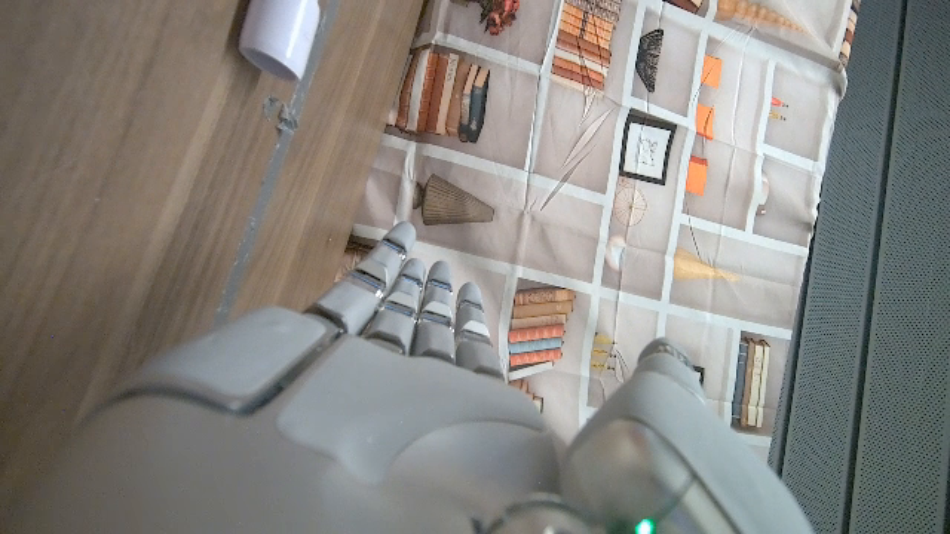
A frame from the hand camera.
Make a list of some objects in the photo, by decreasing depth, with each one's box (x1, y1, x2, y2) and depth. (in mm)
- grey perforated panel: [772, 1, 901, 533]; 1048 mm
- bookshelf print fabric: [353, 0, 859, 455]; 588 mm
- white plastic cylinder: [239, 0, 319, 80]; 186 mm

